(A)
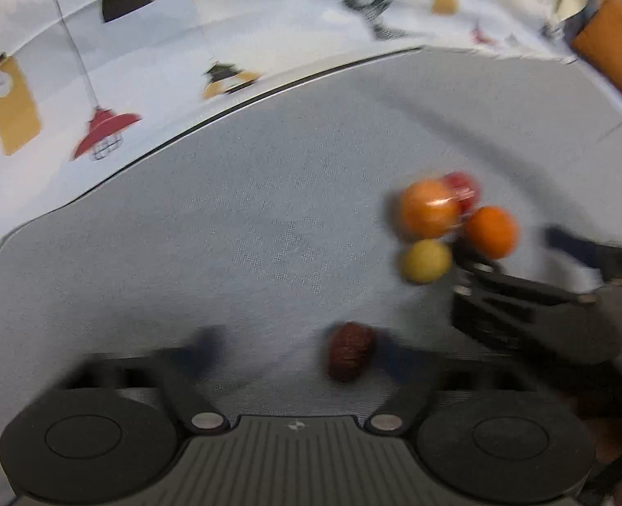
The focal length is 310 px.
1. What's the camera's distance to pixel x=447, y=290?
169 mm.
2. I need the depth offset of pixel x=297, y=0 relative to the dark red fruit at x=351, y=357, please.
132 mm.
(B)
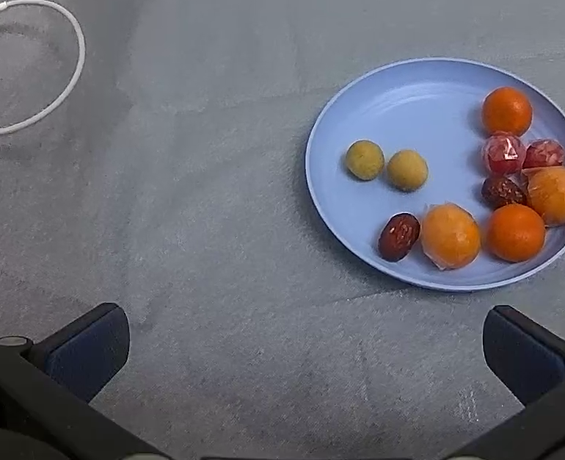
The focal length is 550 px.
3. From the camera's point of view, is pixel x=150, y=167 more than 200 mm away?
Yes.
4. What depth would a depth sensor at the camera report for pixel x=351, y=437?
290 mm.
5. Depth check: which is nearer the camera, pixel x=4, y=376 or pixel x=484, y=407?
Pixel x=4, y=376.
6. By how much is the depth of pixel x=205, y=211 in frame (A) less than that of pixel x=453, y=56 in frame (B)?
242 mm.
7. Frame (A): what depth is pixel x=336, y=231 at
186 mm.
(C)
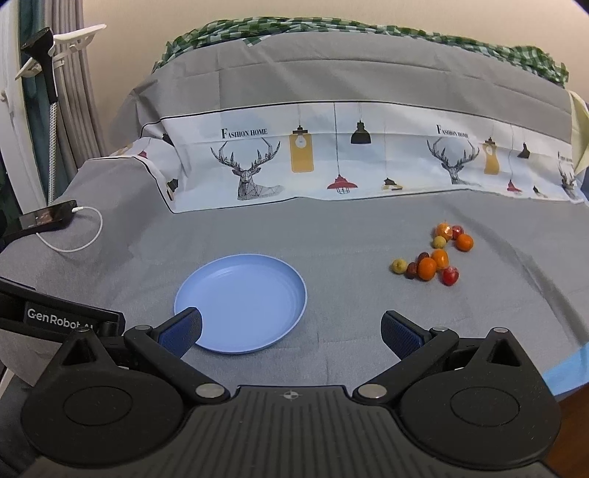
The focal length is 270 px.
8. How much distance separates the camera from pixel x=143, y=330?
85 mm.
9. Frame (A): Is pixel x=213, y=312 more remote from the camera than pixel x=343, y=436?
Yes.
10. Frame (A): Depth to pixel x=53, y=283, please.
161 mm.
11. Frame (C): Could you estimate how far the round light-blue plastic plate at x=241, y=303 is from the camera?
405 mm.
